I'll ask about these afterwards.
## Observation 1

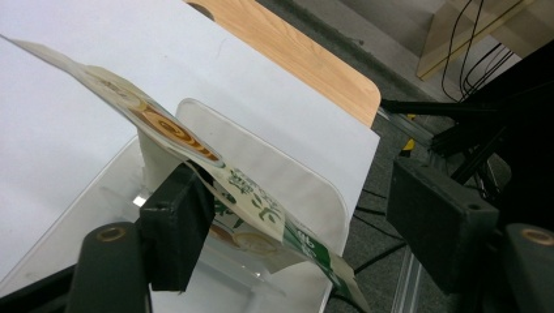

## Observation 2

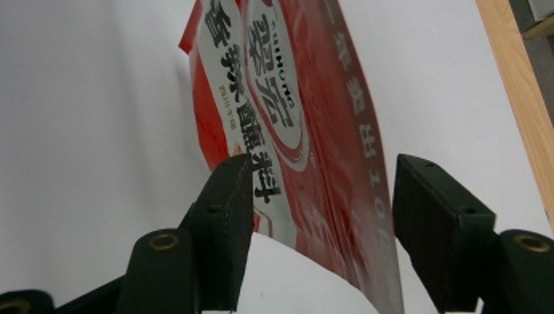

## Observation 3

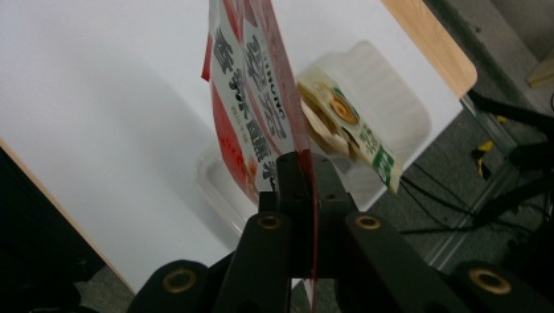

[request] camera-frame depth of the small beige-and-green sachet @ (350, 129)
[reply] Around 245 mm.
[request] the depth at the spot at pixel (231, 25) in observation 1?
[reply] Around 338 mm.
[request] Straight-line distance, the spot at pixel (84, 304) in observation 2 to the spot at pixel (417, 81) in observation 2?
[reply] Around 362 mm.
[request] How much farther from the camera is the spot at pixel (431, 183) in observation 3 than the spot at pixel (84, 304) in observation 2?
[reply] 1066 mm.
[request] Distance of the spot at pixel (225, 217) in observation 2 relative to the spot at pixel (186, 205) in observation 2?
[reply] Around 207 mm.
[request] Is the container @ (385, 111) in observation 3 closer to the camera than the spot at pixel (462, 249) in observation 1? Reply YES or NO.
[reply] NO.
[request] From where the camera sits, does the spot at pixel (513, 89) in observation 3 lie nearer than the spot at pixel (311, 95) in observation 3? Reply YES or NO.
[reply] NO.
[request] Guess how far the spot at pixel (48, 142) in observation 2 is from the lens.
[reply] Around 256 mm.
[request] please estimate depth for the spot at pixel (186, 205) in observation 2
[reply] Around 269 mm.
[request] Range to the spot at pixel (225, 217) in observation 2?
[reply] Around 73 mm.
